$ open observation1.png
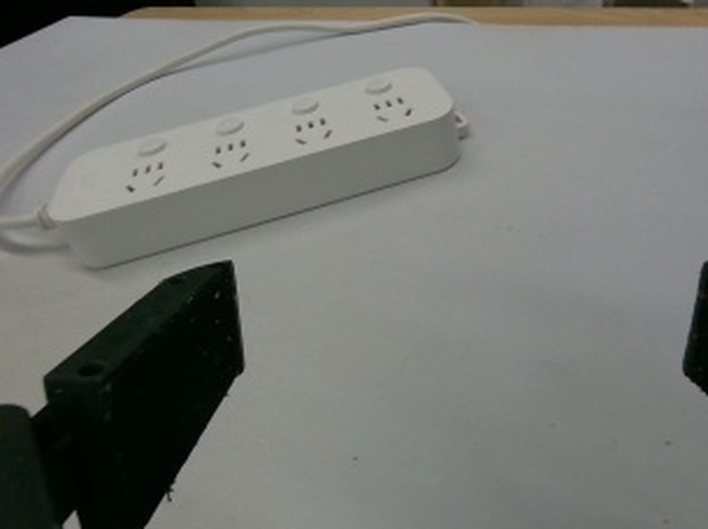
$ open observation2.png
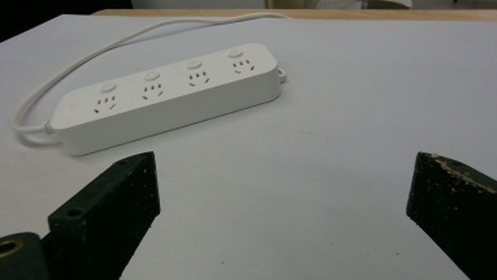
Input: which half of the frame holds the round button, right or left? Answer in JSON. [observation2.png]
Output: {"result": "left"}
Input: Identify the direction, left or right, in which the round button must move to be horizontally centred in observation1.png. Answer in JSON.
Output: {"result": "right"}
